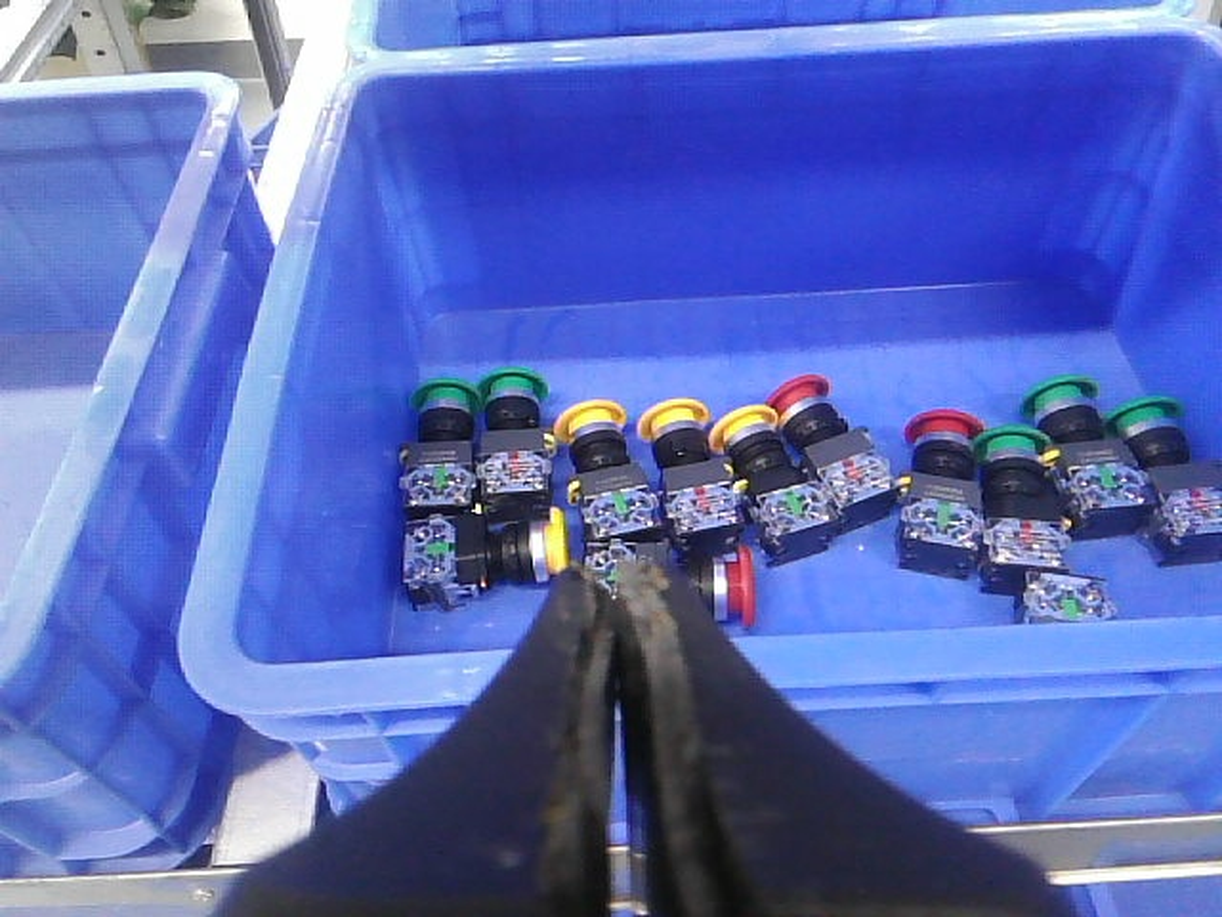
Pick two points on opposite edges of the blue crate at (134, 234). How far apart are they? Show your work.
True size ≈ 34.8 cm
Edges: (135, 79), (135, 864)
Apparent size = 864 - 79 = 785 px
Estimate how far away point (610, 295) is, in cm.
56.2
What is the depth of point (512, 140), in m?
0.477
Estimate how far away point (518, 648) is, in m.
0.103
